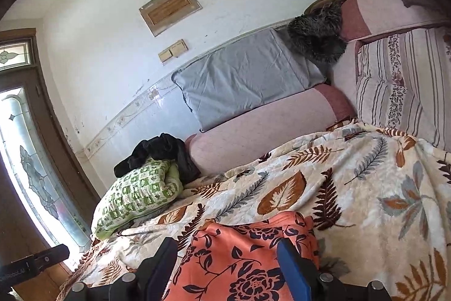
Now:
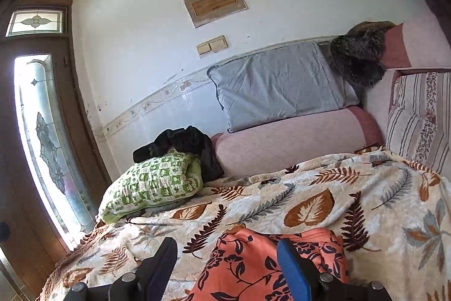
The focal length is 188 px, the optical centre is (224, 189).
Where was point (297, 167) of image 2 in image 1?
[270, 154]
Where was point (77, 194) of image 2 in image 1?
[70, 218]
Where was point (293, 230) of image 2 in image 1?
[265, 217]
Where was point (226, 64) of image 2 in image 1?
[188, 66]
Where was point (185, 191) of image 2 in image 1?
[165, 197]
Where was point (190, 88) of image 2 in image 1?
[159, 96]
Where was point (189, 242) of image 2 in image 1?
hidden
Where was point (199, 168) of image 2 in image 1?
[177, 172]
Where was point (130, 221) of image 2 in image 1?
[121, 233]
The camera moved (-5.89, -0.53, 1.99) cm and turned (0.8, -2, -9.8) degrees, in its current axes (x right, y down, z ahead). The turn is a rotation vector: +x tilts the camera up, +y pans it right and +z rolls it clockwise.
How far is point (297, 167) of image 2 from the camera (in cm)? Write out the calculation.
In image 1: (270, 154)
Lens distortion: too large to triangulate
Estimated depth ≈ 66.1 cm
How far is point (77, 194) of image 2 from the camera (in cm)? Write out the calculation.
In image 1: (70, 218)
Lens distortion: too large to triangulate
Estimated depth ≈ 97.6 cm
